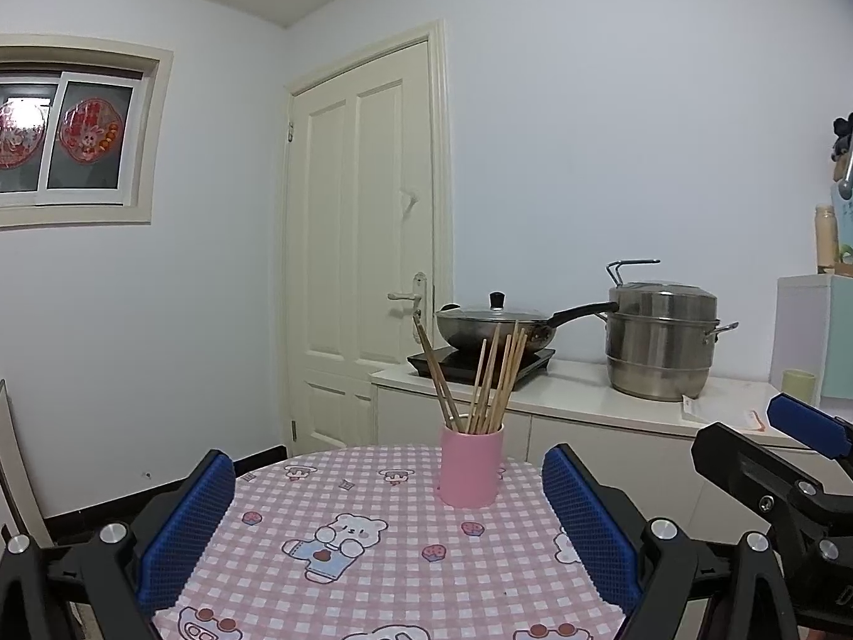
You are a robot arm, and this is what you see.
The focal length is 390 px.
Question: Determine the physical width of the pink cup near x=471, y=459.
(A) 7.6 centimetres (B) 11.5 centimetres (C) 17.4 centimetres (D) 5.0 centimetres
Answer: A

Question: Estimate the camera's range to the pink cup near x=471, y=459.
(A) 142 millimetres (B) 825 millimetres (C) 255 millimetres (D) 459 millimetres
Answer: D

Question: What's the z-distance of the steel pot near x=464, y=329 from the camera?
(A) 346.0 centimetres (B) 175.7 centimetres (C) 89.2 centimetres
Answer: C

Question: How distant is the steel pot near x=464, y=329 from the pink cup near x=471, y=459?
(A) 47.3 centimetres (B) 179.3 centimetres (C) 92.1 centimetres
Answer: A

